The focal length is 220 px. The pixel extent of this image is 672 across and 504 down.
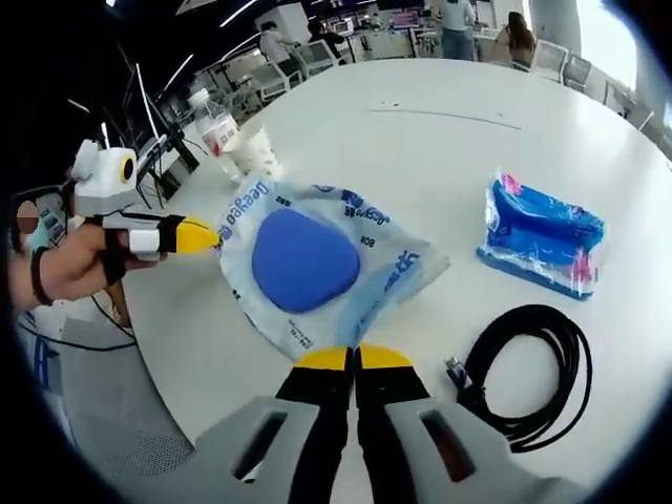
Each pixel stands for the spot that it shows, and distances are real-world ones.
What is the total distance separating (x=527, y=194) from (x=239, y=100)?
491.7 cm

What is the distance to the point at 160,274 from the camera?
0.913ft

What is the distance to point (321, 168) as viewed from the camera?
284 mm

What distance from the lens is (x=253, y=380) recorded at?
151 millimetres

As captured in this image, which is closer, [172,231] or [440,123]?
[172,231]

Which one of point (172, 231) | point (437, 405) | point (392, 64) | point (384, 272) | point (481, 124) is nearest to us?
point (437, 405)

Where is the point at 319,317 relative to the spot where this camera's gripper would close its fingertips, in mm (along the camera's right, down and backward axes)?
(-28, -9, -12)

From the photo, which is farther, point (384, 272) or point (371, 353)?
point (384, 272)

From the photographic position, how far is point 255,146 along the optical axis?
244 millimetres

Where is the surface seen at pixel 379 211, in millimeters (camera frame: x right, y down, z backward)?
(23, -24, -151)

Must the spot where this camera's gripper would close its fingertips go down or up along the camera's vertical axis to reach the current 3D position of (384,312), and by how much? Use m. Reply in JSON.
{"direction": "up", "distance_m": 0.018}

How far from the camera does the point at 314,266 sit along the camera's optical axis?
0.154 m

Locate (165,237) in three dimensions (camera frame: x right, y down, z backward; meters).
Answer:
(-0.165, -0.008, -0.154)

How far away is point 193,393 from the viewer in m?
0.152

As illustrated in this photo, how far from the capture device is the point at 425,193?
210 millimetres

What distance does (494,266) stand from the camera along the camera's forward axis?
0.489ft

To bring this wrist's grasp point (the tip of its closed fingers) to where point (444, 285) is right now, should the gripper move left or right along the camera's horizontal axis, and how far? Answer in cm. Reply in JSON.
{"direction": "right", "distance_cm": 6.4}

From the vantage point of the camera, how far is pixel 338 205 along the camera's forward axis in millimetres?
172

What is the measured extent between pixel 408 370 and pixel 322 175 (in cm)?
24.6

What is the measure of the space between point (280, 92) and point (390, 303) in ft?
10.669

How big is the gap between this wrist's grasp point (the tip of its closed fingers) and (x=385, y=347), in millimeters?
28

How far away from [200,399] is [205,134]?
339 mm

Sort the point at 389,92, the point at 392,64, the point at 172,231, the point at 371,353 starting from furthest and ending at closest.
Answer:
the point at 392,64
the point at 389,92
the point at 172,231
the point at 371,353

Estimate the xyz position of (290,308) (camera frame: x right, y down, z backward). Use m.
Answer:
(-0.039, 0.044, -0.150)

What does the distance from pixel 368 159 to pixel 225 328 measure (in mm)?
256

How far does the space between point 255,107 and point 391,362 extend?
4.606 m

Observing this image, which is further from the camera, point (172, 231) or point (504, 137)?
point (504, 137)
